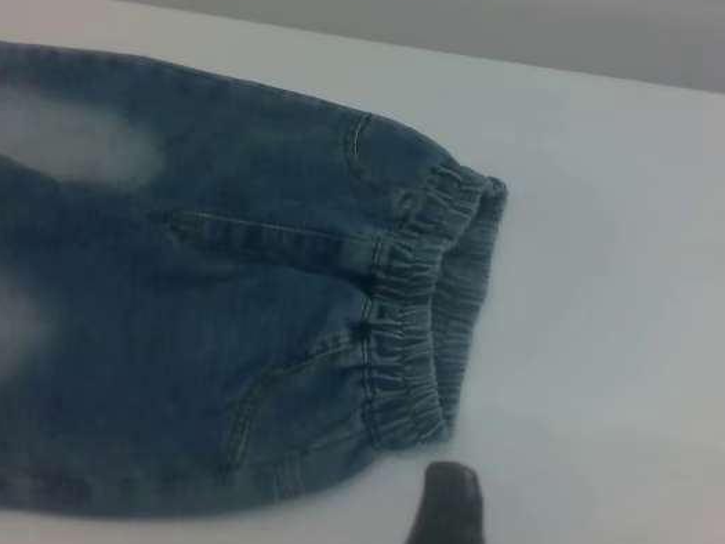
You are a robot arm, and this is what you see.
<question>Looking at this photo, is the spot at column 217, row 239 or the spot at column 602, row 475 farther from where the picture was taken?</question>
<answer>The spot at column 217, row 239.</answer>
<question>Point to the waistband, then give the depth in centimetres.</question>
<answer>column 408, row 329, 50 cm</answer>
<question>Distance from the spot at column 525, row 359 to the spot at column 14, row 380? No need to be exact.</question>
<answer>Approximately 29 cm.</answer>
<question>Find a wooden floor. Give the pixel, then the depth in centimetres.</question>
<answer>Not in view.</answer>
